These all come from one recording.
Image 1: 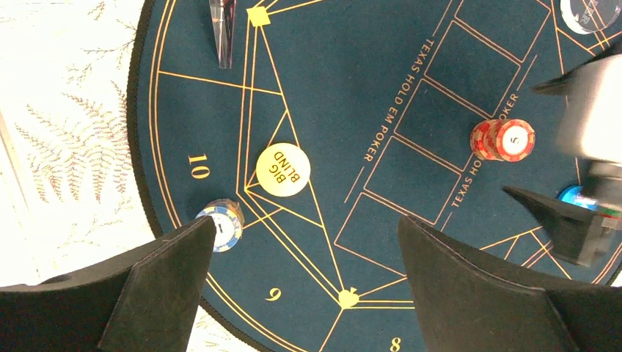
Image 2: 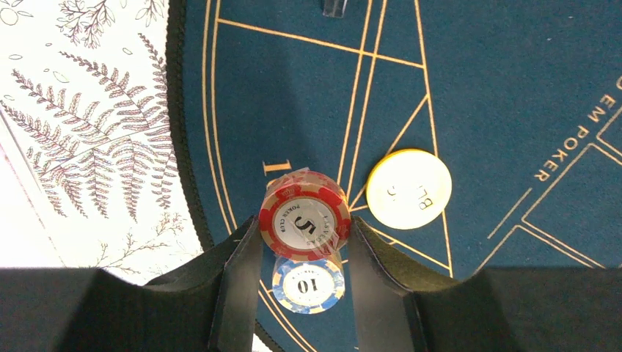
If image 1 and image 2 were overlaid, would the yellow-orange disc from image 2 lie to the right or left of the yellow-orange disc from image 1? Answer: Right.
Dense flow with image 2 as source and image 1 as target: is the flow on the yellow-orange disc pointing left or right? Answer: Left.
